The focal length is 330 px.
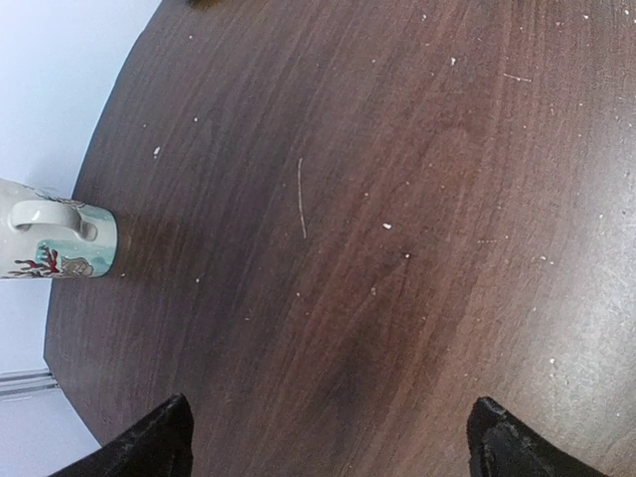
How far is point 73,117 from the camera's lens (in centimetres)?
32.7

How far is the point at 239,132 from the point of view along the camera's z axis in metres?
0.25

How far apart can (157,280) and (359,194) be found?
0.630 ft

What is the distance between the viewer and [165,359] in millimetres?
258

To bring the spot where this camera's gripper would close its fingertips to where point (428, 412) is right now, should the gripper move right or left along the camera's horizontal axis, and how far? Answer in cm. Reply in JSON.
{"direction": "right", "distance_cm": 5.9}

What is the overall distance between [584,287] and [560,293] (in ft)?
0.05

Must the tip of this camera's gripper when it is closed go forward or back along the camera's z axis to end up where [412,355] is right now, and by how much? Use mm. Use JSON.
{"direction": "forward", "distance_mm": 90}

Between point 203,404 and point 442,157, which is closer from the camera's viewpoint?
point 442,157

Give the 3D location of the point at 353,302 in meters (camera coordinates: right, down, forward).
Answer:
(0.016, 0.033, 0.200)

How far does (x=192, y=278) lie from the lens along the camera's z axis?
0.25 meters

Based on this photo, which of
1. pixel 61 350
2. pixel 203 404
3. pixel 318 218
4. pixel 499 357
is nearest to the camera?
pixel 499 357

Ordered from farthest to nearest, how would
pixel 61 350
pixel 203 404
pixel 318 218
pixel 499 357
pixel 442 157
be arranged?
pixel 61 350
pixel 203 404
pixel 318 218
pixel 442 157
pixel 499 357

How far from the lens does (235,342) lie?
0.23m

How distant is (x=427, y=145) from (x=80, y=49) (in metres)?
0.43

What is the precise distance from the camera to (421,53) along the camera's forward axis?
197 millimetres

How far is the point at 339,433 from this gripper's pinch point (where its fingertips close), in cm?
12.1

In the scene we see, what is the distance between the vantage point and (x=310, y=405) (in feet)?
0.67

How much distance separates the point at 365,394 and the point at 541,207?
0.498 feet

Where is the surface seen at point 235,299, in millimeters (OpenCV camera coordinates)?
(-66, 37, 234)

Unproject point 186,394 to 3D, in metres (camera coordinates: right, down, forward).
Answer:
(-0.118, 0.122, 0.246)

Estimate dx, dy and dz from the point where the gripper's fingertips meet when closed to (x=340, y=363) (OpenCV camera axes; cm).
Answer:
(0.7, 1.8, 10.6)

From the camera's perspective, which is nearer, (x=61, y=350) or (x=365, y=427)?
(x=365, y=427)

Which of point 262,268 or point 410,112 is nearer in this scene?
point 410,112

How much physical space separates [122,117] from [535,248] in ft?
1.40

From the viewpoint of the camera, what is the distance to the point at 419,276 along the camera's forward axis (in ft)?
0.61

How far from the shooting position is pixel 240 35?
26.6 cm

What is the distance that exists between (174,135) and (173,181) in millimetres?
47
